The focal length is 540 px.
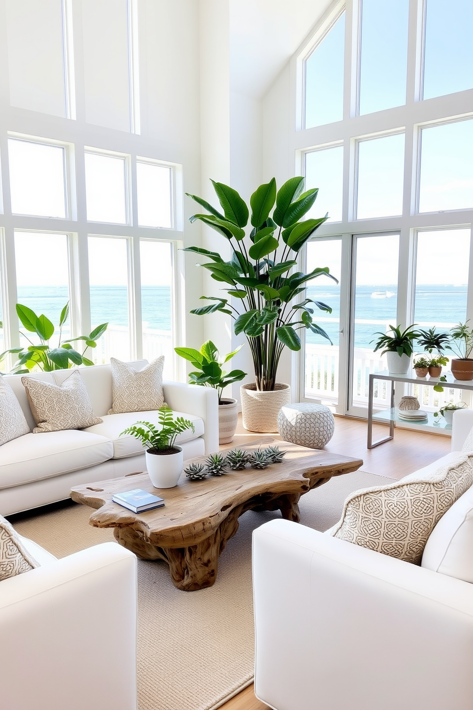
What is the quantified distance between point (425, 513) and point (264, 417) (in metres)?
3.80

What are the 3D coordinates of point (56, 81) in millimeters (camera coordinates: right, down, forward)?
(-1596, -2420, 4754)

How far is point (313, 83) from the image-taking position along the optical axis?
19.0ft

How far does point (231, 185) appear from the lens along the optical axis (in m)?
5.69

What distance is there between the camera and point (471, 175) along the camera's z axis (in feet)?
15.7

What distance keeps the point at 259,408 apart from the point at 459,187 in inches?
108

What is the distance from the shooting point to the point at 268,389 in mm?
5375

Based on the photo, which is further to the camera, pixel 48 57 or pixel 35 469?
pixel 48 57

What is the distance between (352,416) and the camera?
581cm

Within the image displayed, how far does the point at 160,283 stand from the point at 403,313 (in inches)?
101

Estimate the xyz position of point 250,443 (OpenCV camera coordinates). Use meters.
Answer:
(0.09, 0.59, 3.57)

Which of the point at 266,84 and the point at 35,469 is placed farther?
the point at 266,84

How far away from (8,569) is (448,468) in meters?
1.26

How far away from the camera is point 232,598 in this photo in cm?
243

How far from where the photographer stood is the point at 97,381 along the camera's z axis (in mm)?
4152

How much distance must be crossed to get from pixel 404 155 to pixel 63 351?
3.62 meters

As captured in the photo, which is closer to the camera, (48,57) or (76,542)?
(76,542)

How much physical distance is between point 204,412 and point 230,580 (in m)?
1.67

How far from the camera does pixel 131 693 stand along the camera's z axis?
1.55 meters

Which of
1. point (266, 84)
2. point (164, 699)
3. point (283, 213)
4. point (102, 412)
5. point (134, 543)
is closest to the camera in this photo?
point (164, 699)

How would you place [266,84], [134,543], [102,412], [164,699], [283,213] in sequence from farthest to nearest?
[266,84] → [283,213] → [102,412] → [134,543] → [164,699]

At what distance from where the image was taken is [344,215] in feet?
18.3

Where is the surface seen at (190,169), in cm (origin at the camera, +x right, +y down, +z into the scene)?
(-50, -205, 592)
